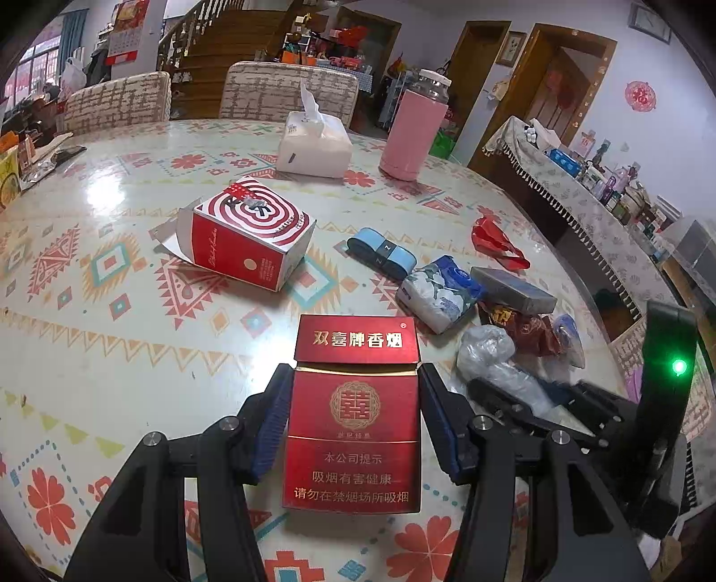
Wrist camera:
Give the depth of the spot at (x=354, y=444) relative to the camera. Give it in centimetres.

roughly 9.8 centimetres

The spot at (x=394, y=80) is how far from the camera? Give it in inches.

roughly 116.5 inches

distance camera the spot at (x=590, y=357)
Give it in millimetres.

roughly 268 millimetres

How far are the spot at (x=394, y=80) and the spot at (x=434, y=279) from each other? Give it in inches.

roughly 162.1 inches

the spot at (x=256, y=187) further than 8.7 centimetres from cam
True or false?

true

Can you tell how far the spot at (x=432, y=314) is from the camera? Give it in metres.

roughly 0.209 metres

